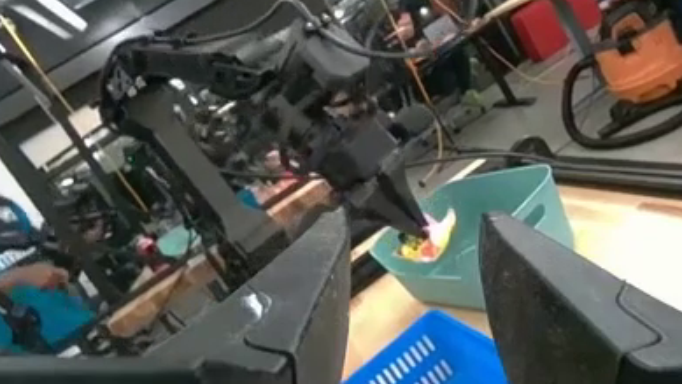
> Farther one, the surface at column 102, row 4 or the surface at column 0, row 92?
a. the surface at column 0, row 92
b. the surface at column 102, row 4
b
> Which lies at the greater depth: the surface at column 468, row 260 or the surface at column 614, row 42?
a. the surface at column 468, row 260
b. the surface at column 614, row 42
b
> Tell me how far into the scene the surface at column 672, row 312 sits, measured from the camera.
a. 0.2 feet
b. 0.1 feet
a
> Determine the distance from the surface at column 468, row 260 to the surface at column 0, row 92.
a. 22.0 feet
b. 41.3 feet
c. 77.5 feet
d. 11.7 feet
d
> From the surface at column 530, row 74, how far is the surface at column 102, row 4?
a. 11.5 feet
b. 2.9 feet
c. 7.3 feet
d. 4.6 feet
a
